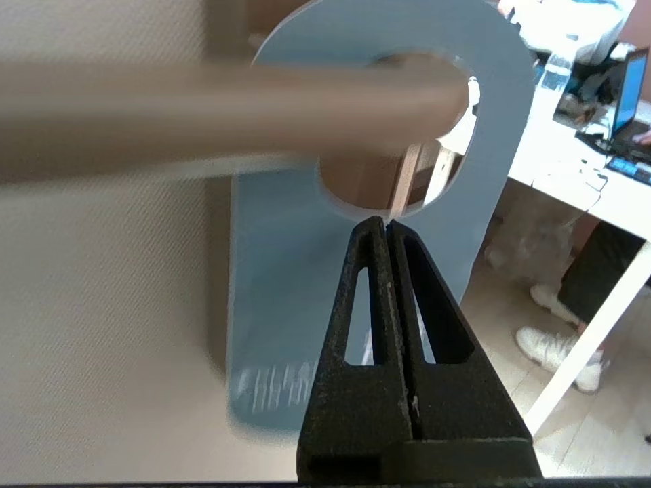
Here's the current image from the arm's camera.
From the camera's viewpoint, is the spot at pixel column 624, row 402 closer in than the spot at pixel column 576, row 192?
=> no
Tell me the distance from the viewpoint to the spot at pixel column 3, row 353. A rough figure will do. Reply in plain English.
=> In this image, the depth of the spot at pixel column 3, row 353 is roughly 16 centimetres.
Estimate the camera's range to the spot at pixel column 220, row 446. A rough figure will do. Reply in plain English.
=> By my estimate, the spot at pixel column 220, row 446 is 25 centimetres from the camera.
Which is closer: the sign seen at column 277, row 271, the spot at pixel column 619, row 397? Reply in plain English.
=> Looking at the sign seen at column 277, row 271 and the spot at pixel column 619, row 397, what sits nearer the lens is the sign seen at column 277, row 271.
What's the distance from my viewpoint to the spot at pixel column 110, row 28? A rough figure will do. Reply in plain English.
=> From where the picture was taken, the spot at pixel column 110, row 28 is about 12 centimetres away.
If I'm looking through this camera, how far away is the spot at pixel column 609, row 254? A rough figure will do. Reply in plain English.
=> From the lens, the spot at pixel column 609, row 254 is about 101 centimetres away.
